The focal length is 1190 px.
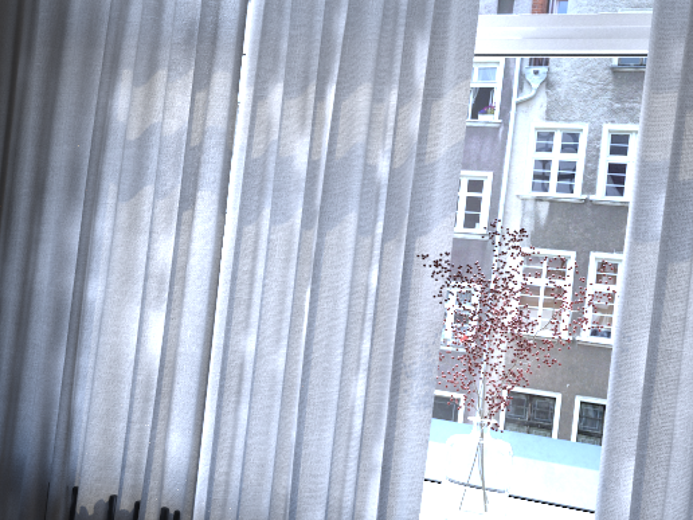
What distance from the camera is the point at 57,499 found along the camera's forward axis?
139 inches

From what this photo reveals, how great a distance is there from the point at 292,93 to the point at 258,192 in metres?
0.29

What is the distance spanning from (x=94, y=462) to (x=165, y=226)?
0.74 metres

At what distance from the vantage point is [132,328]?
11.6 ft

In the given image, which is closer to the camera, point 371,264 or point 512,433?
point 371,264

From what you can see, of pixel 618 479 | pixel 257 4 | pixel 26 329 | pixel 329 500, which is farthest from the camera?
pixel 26 329

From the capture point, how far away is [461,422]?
3.46 meters

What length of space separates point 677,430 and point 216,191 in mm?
1402

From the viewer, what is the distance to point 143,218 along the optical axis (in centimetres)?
353

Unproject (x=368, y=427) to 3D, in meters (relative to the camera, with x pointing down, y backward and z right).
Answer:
(0.43, -3.09, 0.06)

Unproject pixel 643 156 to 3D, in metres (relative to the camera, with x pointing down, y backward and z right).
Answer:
(-0.24, -2.91, 0.70)

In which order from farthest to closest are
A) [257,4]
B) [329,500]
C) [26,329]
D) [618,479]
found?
[26,329] > [257,4] > [329,500] > [618,479]

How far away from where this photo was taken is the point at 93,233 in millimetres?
3595

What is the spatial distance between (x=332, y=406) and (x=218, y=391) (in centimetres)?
33

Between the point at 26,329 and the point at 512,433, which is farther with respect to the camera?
the point at 26,329

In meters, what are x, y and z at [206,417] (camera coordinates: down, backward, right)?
(0.44, -3.34, -0.40)

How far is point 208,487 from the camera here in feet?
10.8

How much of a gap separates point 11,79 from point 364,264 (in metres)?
1.40

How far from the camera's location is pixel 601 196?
3.34 meters

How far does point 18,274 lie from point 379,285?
1.24 m

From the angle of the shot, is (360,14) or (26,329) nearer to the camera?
(360,14)

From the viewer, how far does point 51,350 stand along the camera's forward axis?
11.8 feet

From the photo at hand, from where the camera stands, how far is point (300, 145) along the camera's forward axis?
328cm
